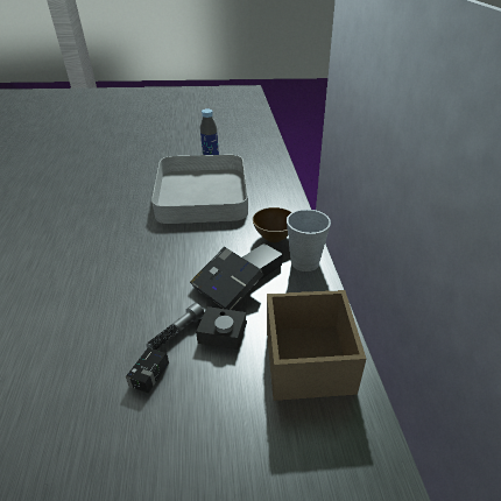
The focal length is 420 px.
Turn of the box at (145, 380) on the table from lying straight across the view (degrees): 67
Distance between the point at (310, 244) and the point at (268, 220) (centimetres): 19
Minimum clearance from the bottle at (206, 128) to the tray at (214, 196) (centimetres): 5
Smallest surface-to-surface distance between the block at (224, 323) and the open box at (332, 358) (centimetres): 4
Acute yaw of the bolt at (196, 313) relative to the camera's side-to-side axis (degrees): 50
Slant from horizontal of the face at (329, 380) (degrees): 90
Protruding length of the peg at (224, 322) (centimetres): 1
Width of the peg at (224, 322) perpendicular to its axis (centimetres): 3
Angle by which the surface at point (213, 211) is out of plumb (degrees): 0
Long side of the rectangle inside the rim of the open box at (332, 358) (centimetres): 13
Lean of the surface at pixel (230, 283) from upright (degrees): 68
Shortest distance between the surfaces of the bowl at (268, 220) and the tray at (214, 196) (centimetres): 6
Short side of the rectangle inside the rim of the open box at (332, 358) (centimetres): 12
